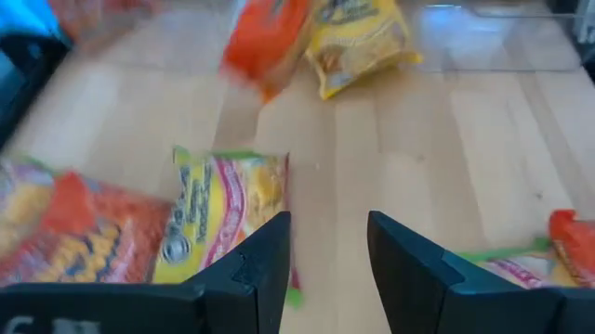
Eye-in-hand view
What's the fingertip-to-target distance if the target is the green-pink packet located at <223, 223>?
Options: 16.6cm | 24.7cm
16.6cm
